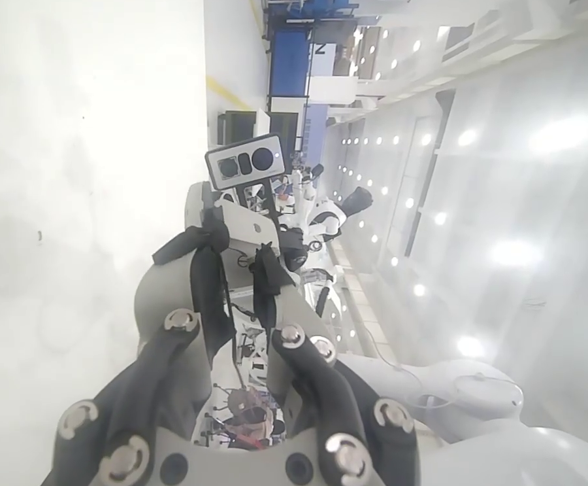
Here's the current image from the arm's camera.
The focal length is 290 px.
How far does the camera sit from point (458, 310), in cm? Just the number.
562.6
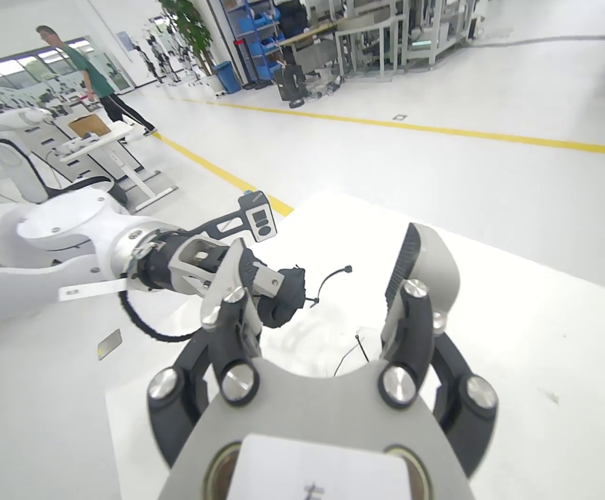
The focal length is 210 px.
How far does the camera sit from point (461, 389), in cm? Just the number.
6.5
